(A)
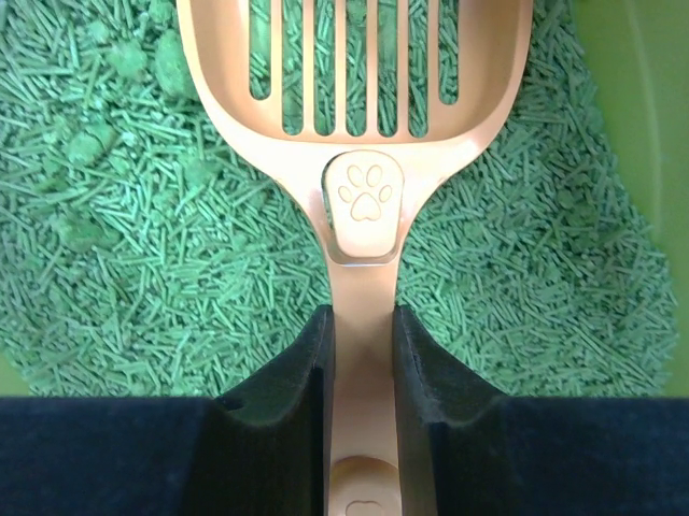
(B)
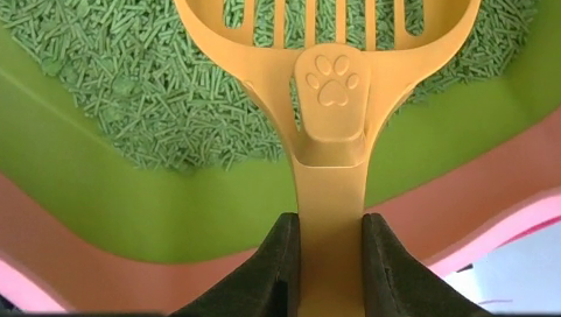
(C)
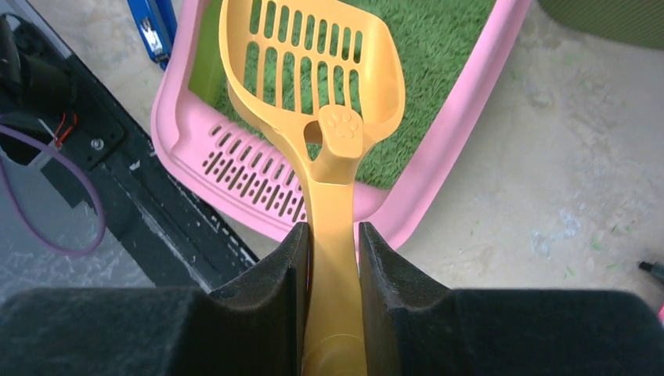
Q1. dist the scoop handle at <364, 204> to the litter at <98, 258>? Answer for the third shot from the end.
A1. Approximately 10.5 cm.

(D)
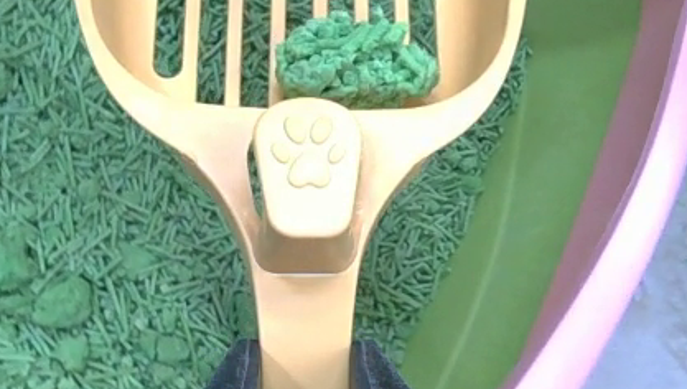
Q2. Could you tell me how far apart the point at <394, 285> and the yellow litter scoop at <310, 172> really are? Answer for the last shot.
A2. Around 14.9 cm.

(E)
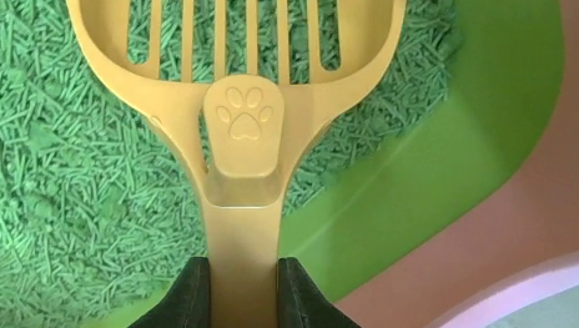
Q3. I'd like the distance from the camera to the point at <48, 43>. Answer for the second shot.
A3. About 24.3 cm.

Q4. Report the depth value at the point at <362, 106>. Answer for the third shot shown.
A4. Somewhere near 18.9 cm.

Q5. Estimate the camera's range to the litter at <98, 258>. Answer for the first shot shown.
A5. It's about 17.2 cm away.

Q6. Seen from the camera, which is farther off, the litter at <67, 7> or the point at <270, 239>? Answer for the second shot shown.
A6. The litter at <67, 7> is further away.

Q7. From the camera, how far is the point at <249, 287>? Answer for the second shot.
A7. 8.9 cm, roughly.

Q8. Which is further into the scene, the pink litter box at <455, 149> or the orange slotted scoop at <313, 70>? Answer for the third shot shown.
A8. That would be the pink litter box.

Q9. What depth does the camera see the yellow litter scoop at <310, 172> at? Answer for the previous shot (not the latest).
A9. About 12.9 cm from the camera.

